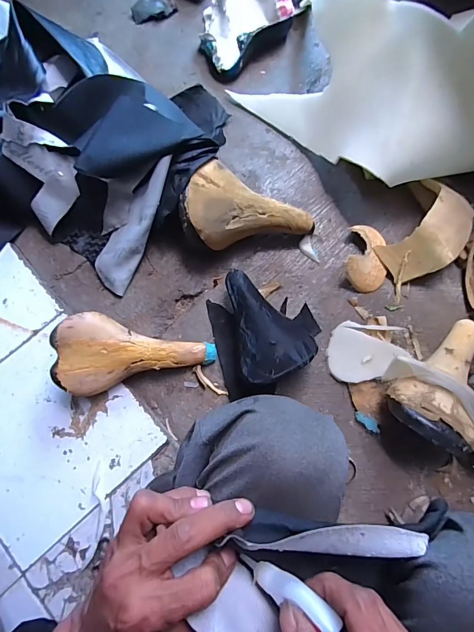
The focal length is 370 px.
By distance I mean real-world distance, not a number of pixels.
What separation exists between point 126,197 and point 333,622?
653mm

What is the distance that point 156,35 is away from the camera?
2.638 feet

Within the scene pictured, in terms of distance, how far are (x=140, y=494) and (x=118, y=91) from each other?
67.8 cm

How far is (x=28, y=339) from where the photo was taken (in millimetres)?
655

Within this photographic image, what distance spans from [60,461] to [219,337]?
0.332 metres

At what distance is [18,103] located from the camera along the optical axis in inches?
23.30

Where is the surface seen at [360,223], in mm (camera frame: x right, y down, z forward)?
(236, -176, 694)

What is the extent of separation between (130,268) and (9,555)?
497mm

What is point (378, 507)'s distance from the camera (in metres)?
0.584

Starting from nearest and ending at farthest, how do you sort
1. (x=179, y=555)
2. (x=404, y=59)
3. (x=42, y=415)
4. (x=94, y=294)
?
(x=179, y=555) < (x=404, y=59) < (x=42, y=415) < (x=94, y=294)

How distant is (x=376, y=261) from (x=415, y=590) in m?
0.503

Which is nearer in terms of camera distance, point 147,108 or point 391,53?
point 391,53

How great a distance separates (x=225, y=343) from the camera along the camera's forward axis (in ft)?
2.125

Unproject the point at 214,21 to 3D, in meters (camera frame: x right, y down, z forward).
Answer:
(-0.048, -0.630, 0.782)

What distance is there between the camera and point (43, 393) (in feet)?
2.076

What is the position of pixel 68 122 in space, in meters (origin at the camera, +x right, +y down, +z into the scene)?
(-0.292, -0.334, 0.635)

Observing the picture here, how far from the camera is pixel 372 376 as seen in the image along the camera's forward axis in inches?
24.09

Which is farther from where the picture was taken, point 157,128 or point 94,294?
point 94,294

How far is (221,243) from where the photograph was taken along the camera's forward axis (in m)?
0.633

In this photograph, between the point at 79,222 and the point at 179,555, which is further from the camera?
the point at 79,222

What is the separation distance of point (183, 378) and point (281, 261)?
10.94 inches

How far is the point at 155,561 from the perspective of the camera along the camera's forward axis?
236 mm

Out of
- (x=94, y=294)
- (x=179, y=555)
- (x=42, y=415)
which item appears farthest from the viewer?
(x=94, y=294)
